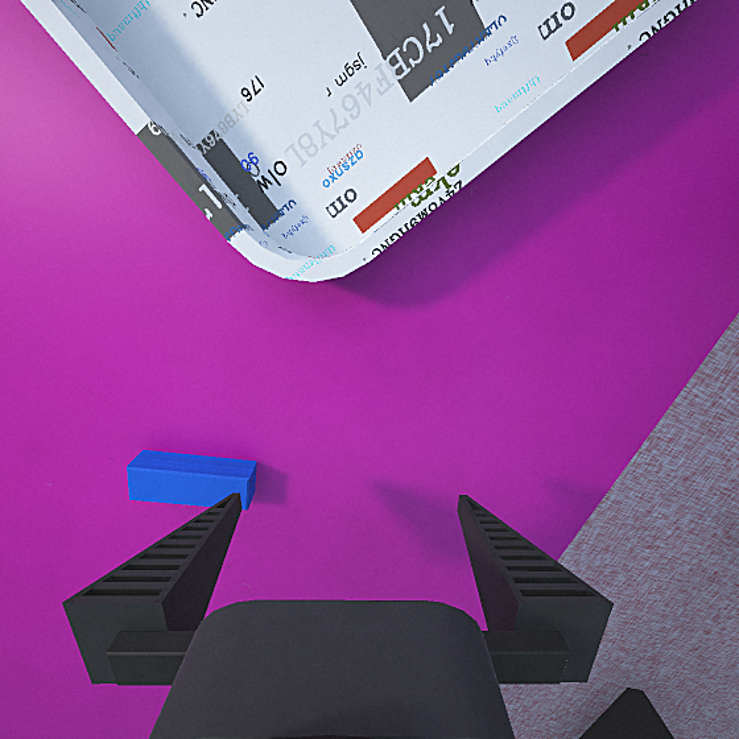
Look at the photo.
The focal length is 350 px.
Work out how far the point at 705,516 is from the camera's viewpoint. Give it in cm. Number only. 110.5
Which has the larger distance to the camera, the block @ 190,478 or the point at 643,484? point at 643,484
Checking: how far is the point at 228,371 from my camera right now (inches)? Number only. 7.5
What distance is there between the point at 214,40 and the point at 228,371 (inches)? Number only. 5.6
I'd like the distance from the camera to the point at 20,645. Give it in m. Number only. 0.252
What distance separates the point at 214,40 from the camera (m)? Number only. 0.140
